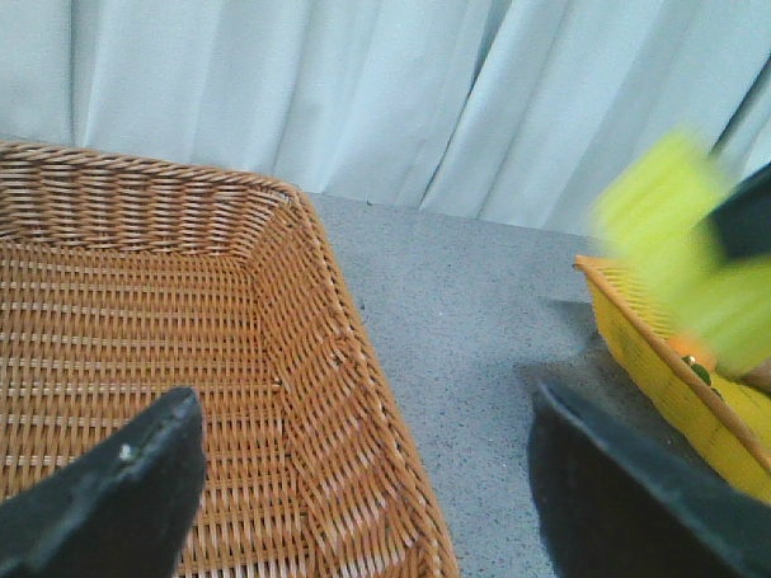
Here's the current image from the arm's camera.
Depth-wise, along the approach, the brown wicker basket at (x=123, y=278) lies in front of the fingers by 287 millimeters.
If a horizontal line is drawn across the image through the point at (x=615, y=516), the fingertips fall above it.
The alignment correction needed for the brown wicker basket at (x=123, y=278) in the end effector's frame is 152 millimeters to the left and 71 millimeters down.
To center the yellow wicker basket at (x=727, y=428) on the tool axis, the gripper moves 231 millimeters to the right and 155 millimeters down.
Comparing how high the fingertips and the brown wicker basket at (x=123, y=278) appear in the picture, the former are lower.
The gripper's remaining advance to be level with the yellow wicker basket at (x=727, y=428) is 239 millimeters.
